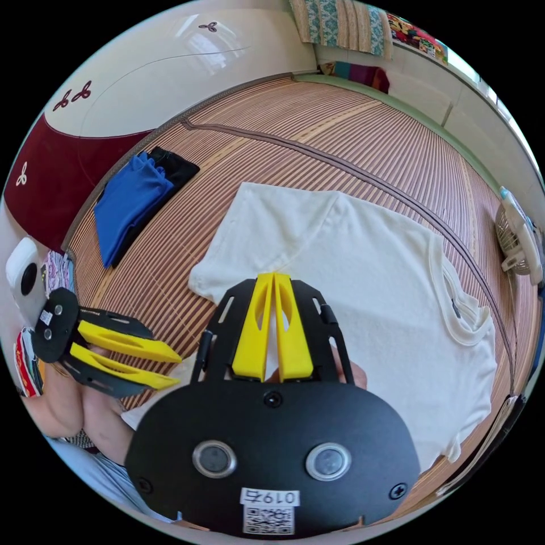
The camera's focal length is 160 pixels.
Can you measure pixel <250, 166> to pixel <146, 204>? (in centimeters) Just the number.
26.4

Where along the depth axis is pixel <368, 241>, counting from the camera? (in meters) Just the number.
0.209

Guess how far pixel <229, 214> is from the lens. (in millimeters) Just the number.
266

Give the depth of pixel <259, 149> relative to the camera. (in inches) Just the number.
12.8

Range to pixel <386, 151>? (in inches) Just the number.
11.2

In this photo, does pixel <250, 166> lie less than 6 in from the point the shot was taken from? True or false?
False

